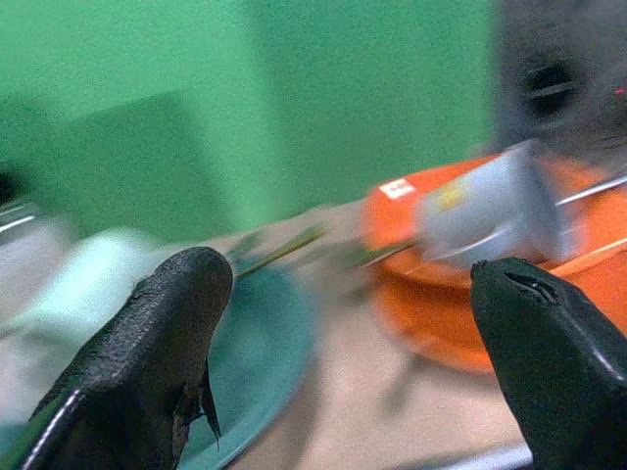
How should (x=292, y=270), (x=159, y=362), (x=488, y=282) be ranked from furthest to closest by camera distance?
(x=292, y=270) > (x=488, y=282) > (x=159, y=362)

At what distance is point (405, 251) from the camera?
11.79 inches

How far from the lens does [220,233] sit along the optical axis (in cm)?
49.7

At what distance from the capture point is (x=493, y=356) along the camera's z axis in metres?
0.089

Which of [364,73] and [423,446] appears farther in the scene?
[364,73]

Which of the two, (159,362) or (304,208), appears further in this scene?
(304,208)

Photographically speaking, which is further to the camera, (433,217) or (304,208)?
(304,208)

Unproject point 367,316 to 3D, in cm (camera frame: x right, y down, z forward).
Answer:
(4.1, 6.5, 31.6)

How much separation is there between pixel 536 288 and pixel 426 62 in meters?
0.418

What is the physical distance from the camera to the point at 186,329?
0.074 m

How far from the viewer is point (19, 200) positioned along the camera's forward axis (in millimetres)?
391

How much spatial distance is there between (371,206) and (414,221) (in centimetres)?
5.6

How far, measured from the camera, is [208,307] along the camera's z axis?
84 mm

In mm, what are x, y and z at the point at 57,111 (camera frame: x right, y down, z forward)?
(-266, -128, 410)

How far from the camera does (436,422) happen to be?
0.236m

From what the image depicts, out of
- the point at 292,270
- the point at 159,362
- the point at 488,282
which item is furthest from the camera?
the point at 292,270

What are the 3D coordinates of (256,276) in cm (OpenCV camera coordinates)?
(-5.2, 3.7, 34.9)

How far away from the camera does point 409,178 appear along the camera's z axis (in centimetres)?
38.3

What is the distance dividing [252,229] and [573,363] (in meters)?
0.446

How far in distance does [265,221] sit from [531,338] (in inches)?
17.12

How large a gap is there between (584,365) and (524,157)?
0.236 m

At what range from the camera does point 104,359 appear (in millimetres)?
61

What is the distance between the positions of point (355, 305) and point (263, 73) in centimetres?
26.1
